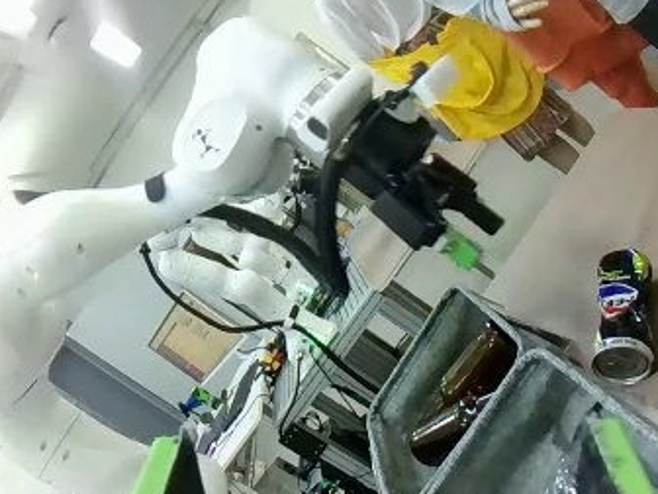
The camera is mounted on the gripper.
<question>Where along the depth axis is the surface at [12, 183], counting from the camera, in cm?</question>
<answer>381.4</answer>
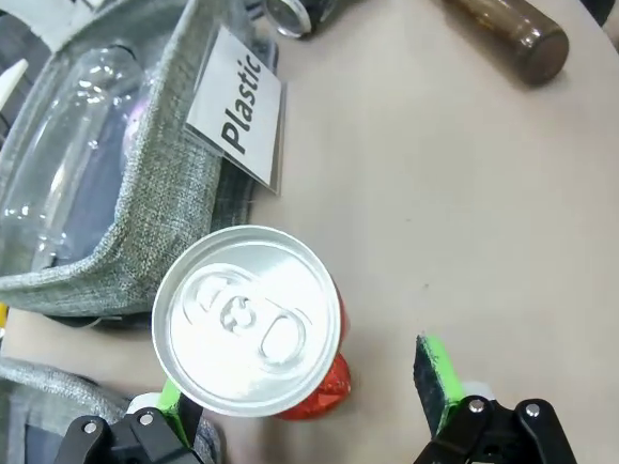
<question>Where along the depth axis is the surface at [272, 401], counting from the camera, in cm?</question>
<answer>9.2</answer>
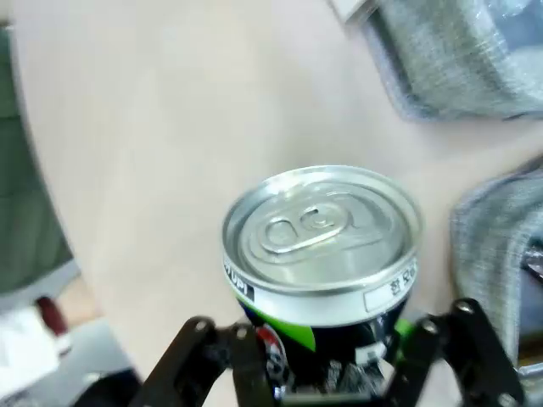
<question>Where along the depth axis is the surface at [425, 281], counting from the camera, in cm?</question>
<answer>21.7</answer>
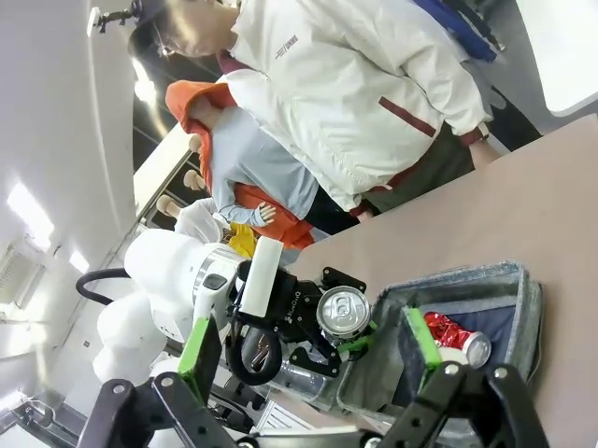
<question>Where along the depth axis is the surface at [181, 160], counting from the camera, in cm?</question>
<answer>557.7</answer>
